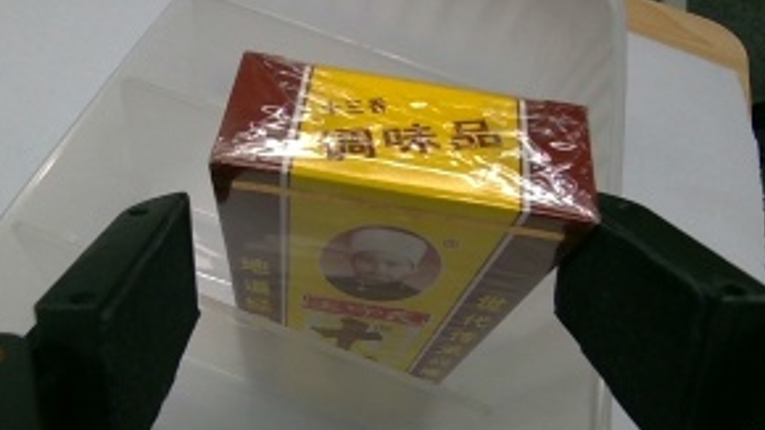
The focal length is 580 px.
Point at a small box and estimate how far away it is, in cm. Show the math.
Pixel: (404, 191)
Endpoints: (218, 196), (562, 252)
Apparent size = √((562 − 218)² + (252 − 196)²) = 349 px
Physical size ≈ 5.2 cm
Distance = focal length × physical size ÷ apparent size = 580 × 5.2 ÷ 349 = 8.6 cm
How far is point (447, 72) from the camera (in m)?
0.24
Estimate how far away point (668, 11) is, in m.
0.37
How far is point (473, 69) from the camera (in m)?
0.23
